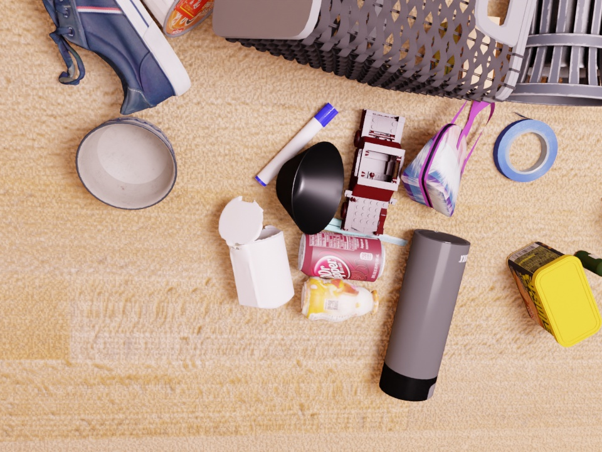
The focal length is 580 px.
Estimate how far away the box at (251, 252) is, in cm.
76.9
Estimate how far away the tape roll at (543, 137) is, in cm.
84.4
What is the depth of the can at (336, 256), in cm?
80.5
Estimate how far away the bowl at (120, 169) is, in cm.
71.9
